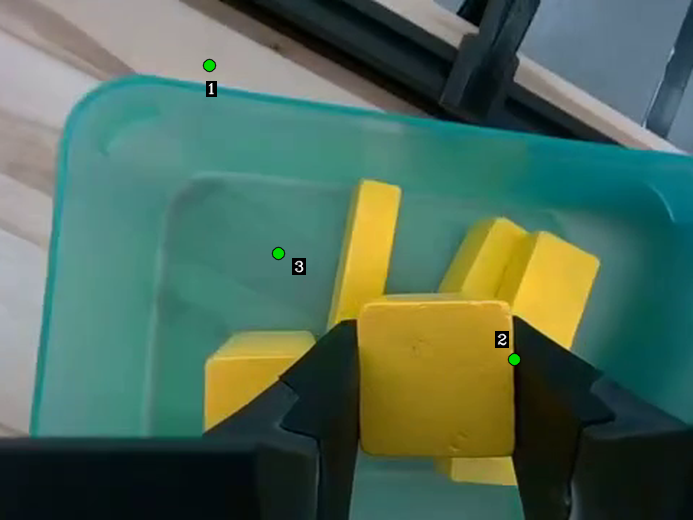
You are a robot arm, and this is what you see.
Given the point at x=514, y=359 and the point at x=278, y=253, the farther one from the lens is the point at x=278, y=253.
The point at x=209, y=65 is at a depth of 7.2 in.
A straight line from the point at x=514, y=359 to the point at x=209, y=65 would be 6.2 in long.
